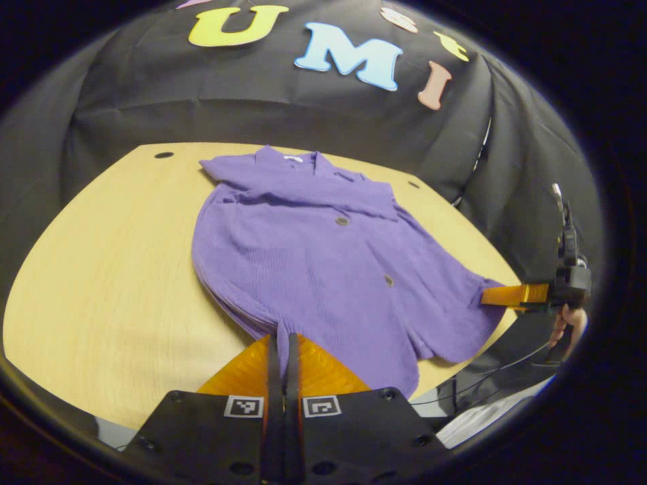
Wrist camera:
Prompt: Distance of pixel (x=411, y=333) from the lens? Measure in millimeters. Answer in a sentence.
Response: Pixel (x=411, y=333) sits 225 millimeters from the camera.

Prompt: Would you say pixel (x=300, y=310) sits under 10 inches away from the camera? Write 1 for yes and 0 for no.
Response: 1

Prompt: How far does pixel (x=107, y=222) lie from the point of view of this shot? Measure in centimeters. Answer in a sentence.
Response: In this image, the depth of pixel (x=107, y=222) is roughly 21.6 centimeters.

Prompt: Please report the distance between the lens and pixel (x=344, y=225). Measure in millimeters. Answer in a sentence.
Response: From where the picture was taken, pixel (x=344, y=225) is about 382 millimeters away.

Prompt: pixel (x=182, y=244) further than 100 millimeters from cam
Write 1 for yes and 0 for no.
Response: 1

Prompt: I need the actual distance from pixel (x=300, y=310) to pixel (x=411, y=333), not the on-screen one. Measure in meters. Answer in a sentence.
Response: The distance from pixel (x=300, y=310) to pixel (x=411, y=333) is 0.139 meters.

